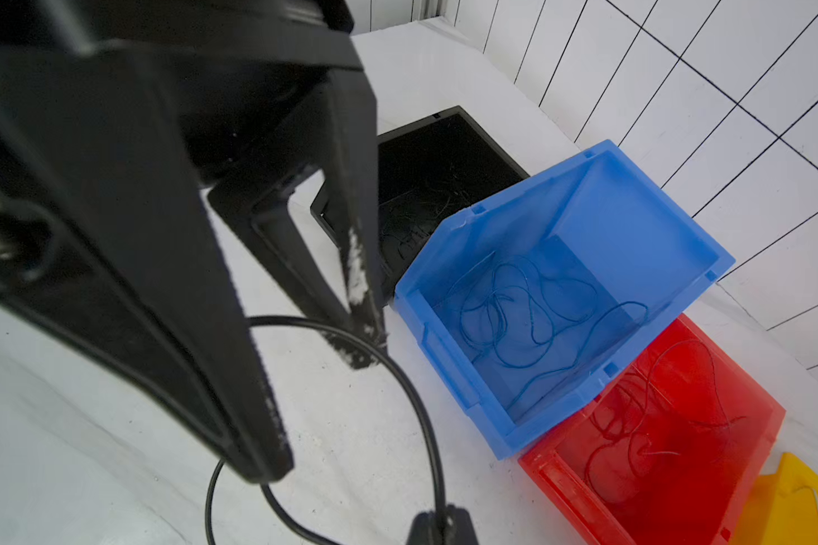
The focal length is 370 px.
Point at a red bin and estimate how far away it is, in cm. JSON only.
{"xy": [647, 467], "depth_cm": 33.9}
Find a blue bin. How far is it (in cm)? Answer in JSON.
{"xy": [551, 279], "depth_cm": 41.2}
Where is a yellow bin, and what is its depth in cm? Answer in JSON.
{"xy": [781, 522], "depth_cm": 25.6}
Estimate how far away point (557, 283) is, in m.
0.412
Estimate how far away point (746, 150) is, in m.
0.405
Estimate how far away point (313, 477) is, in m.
0.287
